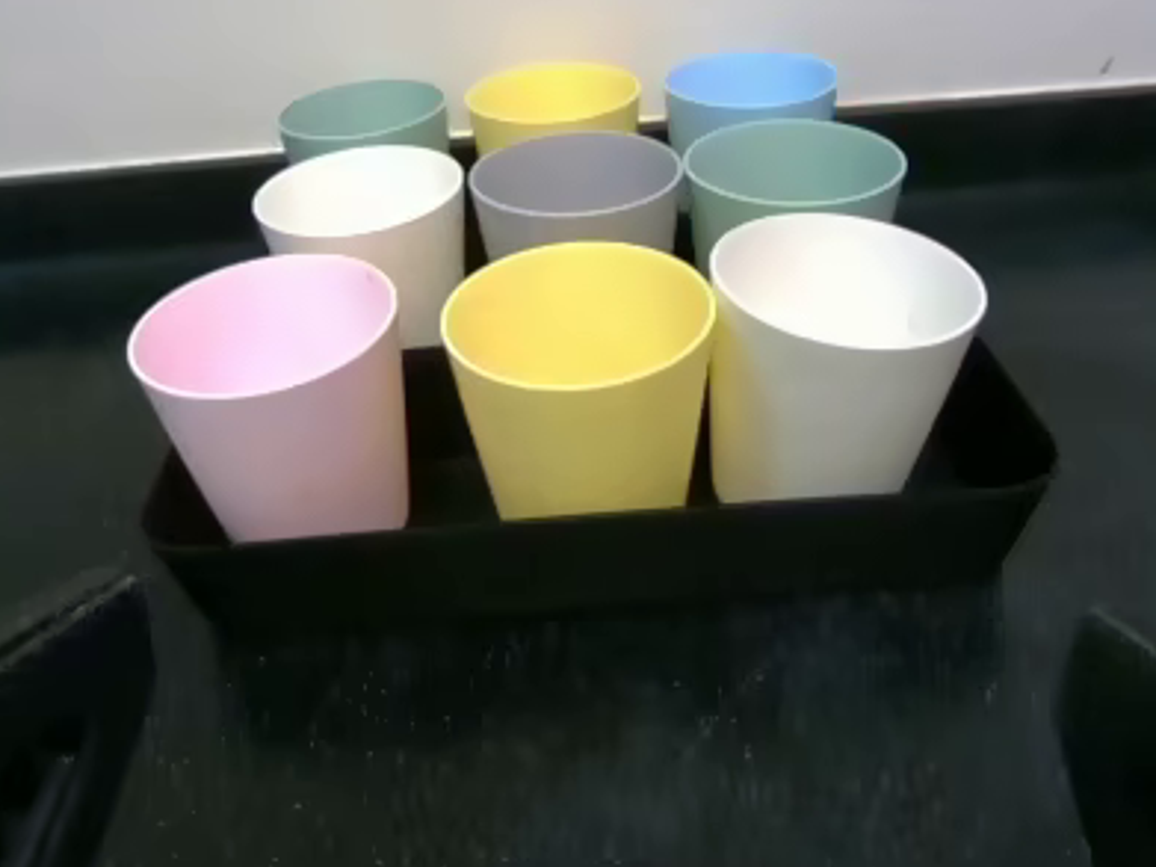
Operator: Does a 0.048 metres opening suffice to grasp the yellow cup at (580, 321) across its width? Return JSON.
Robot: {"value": false}
